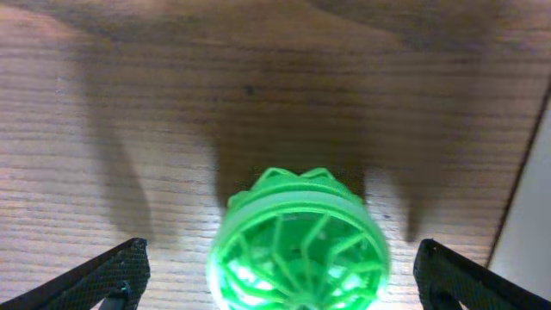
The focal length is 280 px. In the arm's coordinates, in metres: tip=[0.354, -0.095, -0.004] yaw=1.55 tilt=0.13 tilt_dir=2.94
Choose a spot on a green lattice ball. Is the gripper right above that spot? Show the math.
Green lattice ball: at (296, 245)
Where the gripper would land: (275, 254)
Offset right in the picture ≈ 0.005 m
Offset up in the picture ≈ 0.018 m
Picture right, in the arm's axes = (cos(yaw), sin(yaw)) = (cos(1.55), sin(1.55)) = (0.021, 1.000)
Picture up, in the arm's axes = (-sin(yaw), cos(yaw)) = (-1.000, 0.021)
Move = offset right · picture right + offset up · picture up = 0.005 · (0.021, 1.000) + 0.018 · (-1.000, 0.021) = (-0.018, 0.005) m
Target = tip + move = (0.354, -0.095) + (-0.018, 0.005) = (0.336, -0.090) m
Length of the move = √((-0.018)² + 0.005²) = 0.019 m
Lined up (within 0.02 m)? 0.019 < 0.02, so yes
